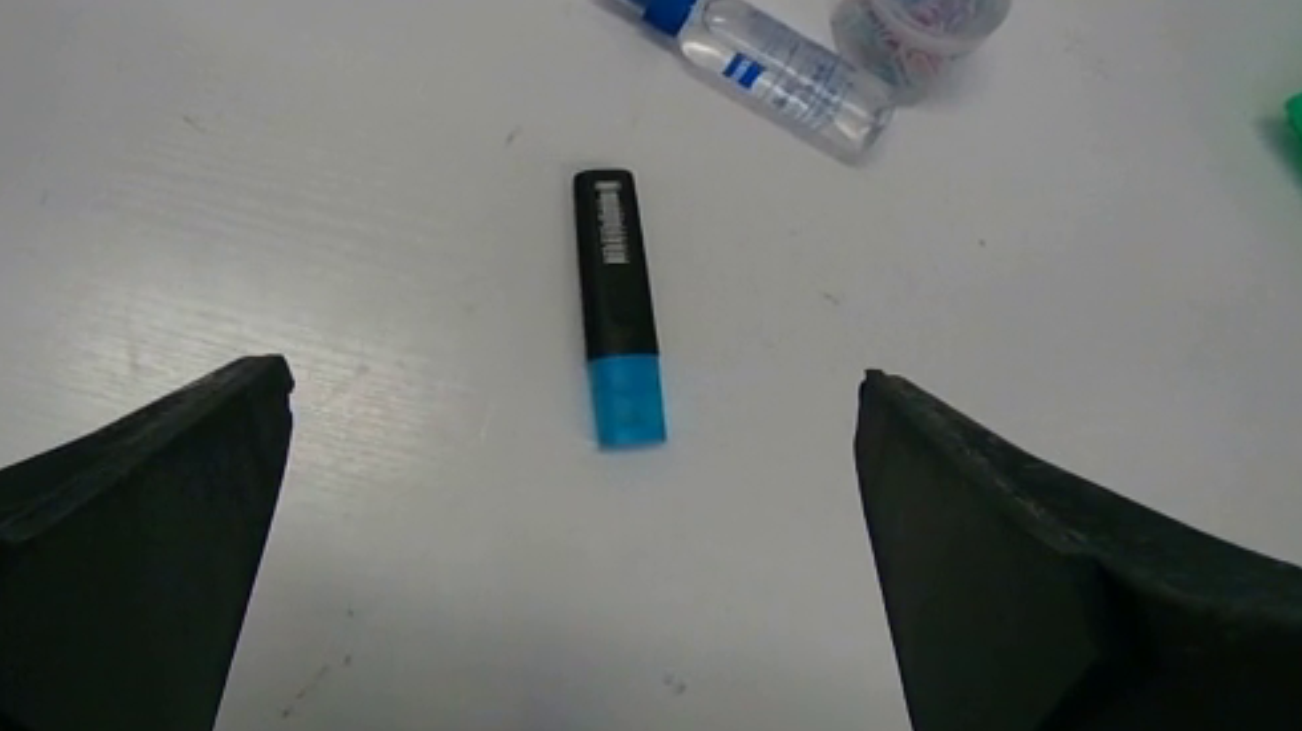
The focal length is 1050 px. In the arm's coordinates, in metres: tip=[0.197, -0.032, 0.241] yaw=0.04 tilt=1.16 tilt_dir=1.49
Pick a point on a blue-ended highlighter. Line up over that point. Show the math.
Blue-ended highlighter: pixel (623, 357)
Going straight down, the gripper lands at: (418, 481)
Gap right in the picture ≈ 0.070 m
Gap up in the picture ≈ 0.045 m
Picture right, in the arm's axes = (cos(yaw), sin(yaw)) = (cos(0.04), sin(0.04)) = (0.999, 0.040)
Picture up, in the arm's axes = (-sin(yaw), cos(yaw)) = (-0.040, 0.999)
Move = gap right * picture right + gap up * picture up = 0.070 * (0.999, 0.040) + 0.045 * (-0.040, 0.999) = (0.068, 0.048) m
New position = tip + move = (0.197, -0.032) + (0.068, 0.048) = (0.265, 0.016) m
Length of the move = sqrt(0.068^2 + 0.048^2) = 0.083 m
Lined up to begin with (within 0.02 m)? 0.083 >= 0.02, so no
